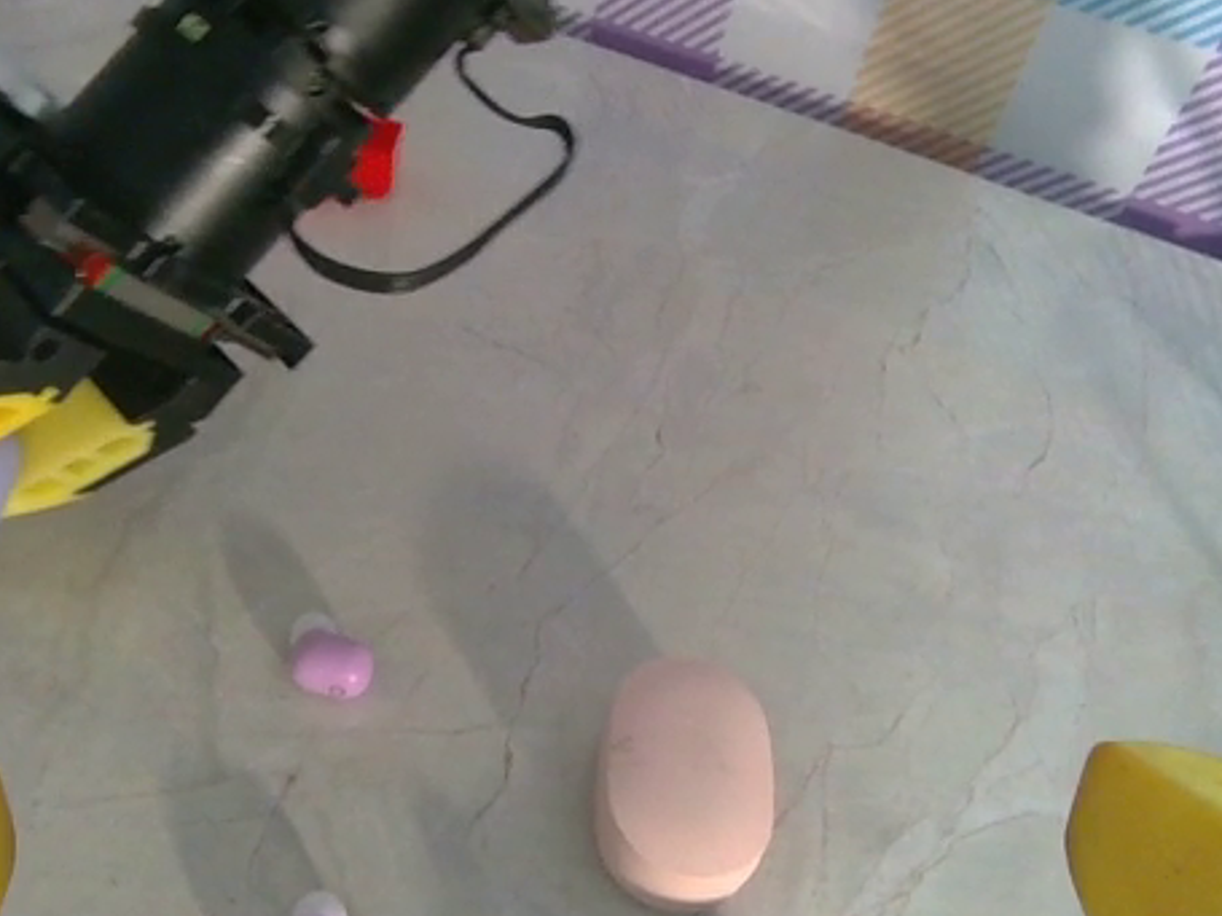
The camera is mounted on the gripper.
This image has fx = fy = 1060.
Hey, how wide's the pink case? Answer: Around 43 mm, I'd say.
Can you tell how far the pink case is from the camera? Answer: Estimated at 243 mm.
